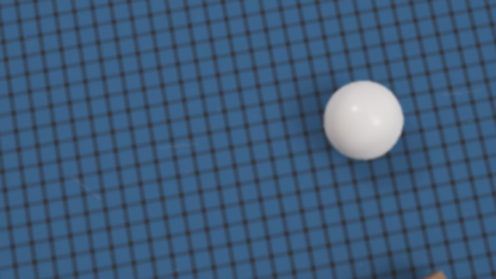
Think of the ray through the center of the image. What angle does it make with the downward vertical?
approx. 12 degrees
